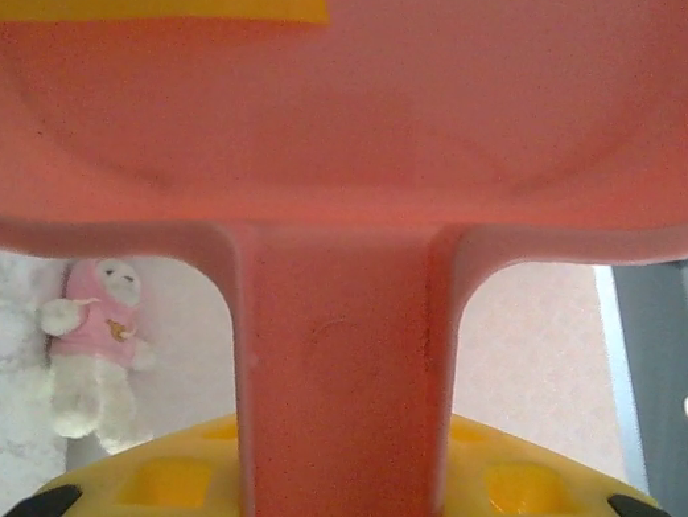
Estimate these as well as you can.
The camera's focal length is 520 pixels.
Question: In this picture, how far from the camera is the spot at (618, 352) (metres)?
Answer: 3.02 m

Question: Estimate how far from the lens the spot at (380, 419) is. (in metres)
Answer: 0.07 m

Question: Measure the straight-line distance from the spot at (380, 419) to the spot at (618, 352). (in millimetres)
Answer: 3404 mm

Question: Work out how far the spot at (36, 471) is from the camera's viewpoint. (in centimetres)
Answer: 67 cm

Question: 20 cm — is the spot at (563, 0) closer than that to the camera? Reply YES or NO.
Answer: YES

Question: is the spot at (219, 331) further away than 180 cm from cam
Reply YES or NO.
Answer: NO

